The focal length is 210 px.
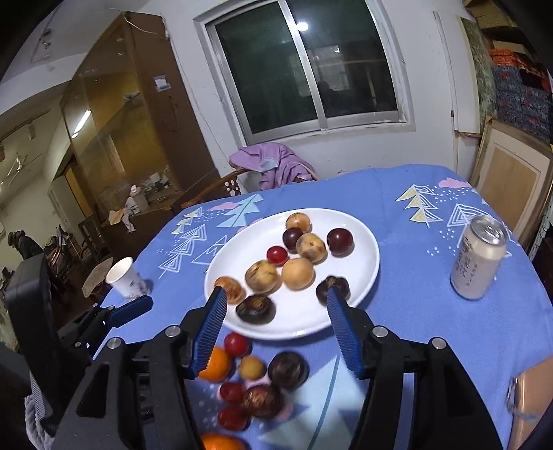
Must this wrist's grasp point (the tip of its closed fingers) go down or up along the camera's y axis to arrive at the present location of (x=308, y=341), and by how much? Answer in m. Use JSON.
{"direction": "down", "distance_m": 0.085}

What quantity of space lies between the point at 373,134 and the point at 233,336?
1.289 meters

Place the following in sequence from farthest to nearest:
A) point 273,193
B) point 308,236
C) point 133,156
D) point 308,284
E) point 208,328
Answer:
1. point 133,156
2. point 273,193
3. point 308,236
4. point 308,284
5. point 208,328

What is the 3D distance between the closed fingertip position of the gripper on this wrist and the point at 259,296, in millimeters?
143

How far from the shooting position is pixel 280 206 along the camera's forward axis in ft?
1.595

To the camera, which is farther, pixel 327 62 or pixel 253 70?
pixel 253 70

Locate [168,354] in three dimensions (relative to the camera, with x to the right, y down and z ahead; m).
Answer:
(-0.039, 0.042, 0.060)

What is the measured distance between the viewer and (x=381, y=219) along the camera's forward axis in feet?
1.161

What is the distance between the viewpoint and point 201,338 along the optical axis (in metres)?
0.076

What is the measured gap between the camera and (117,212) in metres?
1.336

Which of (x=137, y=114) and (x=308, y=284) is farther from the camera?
(x=137, y=114)

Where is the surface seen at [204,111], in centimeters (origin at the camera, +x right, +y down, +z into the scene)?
(-50.7, -85.2, 122.2)

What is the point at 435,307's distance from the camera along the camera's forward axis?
195 mm

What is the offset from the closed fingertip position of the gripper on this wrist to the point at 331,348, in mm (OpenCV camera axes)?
(58, 88, 80)

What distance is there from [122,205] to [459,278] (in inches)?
82.17

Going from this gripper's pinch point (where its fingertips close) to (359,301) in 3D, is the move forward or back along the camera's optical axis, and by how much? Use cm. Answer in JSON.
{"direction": "forward", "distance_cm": 7.8}

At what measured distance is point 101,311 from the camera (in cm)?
15.6

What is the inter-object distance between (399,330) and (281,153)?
992 mm

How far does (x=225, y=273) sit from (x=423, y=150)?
1.347 meters

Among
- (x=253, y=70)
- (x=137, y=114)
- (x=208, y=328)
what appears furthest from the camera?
(x=253, y=70)

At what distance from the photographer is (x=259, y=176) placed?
143.4 centimetres

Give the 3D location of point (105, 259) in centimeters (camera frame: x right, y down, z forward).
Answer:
(-162.7, 21.6, 151.6)

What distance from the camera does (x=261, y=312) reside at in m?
0.242

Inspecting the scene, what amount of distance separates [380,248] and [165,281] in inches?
16.43

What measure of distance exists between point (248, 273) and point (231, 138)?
129.0 cm

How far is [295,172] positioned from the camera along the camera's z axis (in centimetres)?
91.4

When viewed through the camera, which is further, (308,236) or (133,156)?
(133,156)
